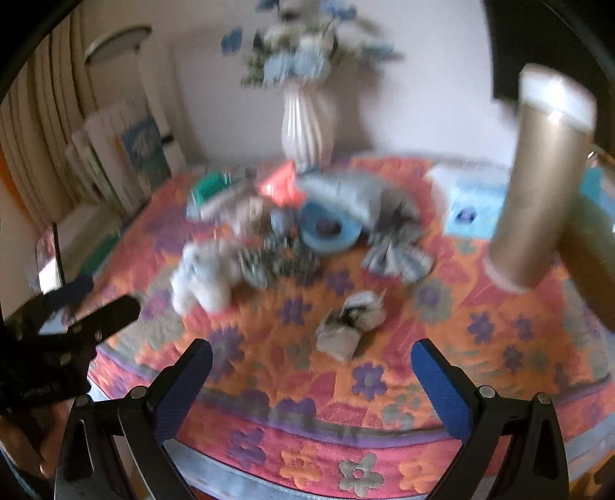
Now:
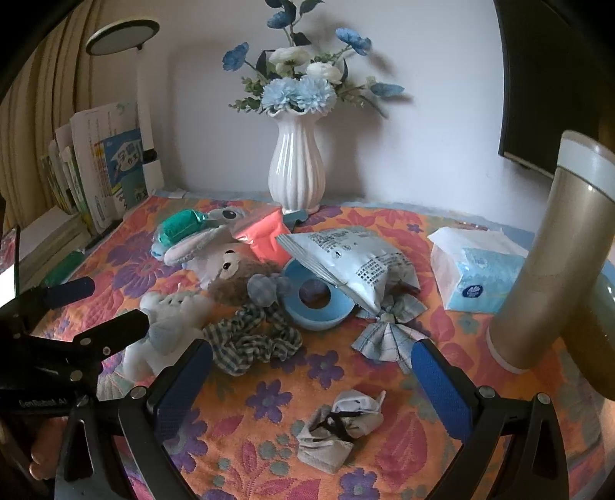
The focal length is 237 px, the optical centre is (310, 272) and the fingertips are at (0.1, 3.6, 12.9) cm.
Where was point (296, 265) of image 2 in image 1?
[311, 205]
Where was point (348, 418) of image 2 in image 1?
[356, 311]
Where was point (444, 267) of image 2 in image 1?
[440, 199]
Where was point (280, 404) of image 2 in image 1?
[303, 314]
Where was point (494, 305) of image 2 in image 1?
[489, 231]
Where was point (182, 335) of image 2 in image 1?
[222, 269]
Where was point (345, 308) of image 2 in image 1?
[354, 235]
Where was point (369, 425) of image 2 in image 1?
[374, 318]
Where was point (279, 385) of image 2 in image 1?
[302, 299]
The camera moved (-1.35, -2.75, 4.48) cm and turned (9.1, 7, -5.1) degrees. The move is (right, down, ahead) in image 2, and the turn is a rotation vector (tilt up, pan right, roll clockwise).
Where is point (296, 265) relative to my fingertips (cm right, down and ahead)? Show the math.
Match in image 1: (311, 205)
Lens distortion: too large to triangulate
Depth: about 20.7 cm
Right of the camera = (x - centre x) * depth / focal length = (296 - 310) * 20.7 / 237 = -1.2 cm
Down from the camera = (y - centre y) * depth / focal length = (265 - 272) * 20.7 / 237 = -0.6 cm
From the fingertips = (right, down, depth) - fingertips = (-1.2, -0.6, 20.7) - (0.1, 3.6, 12.9) = (-1.3, -4.2, 7.8) cm
Between the fingers? no
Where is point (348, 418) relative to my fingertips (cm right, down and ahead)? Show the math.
Match in image 1: (356, 311)
Lens distortion: too large to triangulate
Depth: about 11.5 cm
Right of the camera: about 2.2 cm
Down from the camera: about 8.3 cm
From the fingertips = (right, down, depth) - fingertips = (2.2, 8.3, 11.5) - (0.1, 3.6, 12.9) = (2.1, 4.7, -1.4) cm
Between the fingers? no
